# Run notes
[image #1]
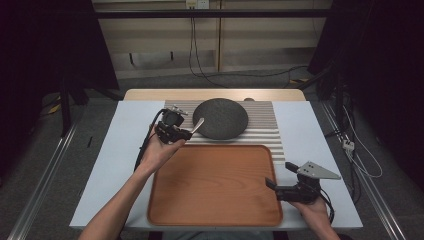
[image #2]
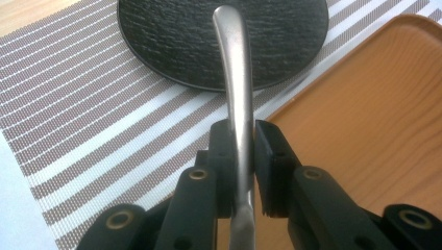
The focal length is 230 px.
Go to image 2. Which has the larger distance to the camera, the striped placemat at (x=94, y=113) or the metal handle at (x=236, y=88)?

Of the striped placemat at (x=94, y=113) and the metal handle at (x=236, y=88), the one sitting further away is the striped placemat.

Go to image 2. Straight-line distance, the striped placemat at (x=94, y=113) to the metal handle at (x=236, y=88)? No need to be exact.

The vector from the striped placemat at (x=94, y=113) to the metal handle at (x=236, y=88) has a length of 16 cm.

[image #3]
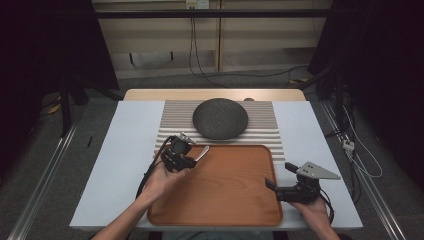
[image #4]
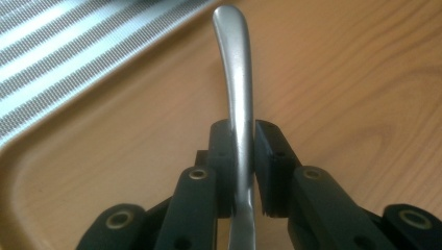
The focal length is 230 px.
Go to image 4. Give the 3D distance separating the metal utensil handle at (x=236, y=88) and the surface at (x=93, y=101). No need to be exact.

The metal utensil handle at (x=236, y=88) and the surface at (x=93, y=101) sit about 10 cm from each other.

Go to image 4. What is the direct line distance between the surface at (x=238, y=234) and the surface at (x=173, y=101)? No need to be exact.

The segment joining the surface at (x=238, y=234) and the surface at (x=173, y=101) has a length of 9 cm.

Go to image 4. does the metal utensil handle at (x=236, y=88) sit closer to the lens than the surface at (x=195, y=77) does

Yes.

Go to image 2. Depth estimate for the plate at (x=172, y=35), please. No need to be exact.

The estimated depth of the plate at (x=172, y=35) from the camera is 22 cm.

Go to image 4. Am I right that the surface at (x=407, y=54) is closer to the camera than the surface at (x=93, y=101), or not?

No.

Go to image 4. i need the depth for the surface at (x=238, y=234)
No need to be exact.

As far as I can tell, the surface at (x=238, y=234) is 8 cm from the camera.

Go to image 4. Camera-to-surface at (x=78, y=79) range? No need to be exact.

The range from the camera to the surface at (x=78, y=79) is 15 cm.

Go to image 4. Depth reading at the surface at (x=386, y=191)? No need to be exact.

From where the picture was taken, the surface at (x=386, y=191) is about 14 cm away.

